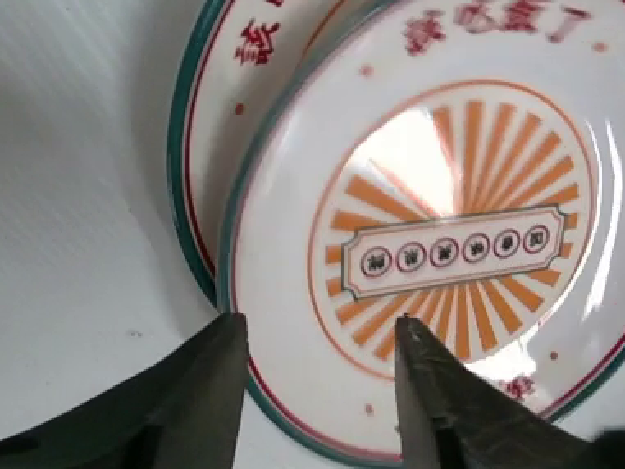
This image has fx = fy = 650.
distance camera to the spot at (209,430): 0.11 m
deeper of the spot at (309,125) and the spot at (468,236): the spot at (468,236)
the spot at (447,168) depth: 0.22 m
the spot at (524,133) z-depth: 0.23 m
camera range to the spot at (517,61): 0.21 m
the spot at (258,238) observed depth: 0.20 m
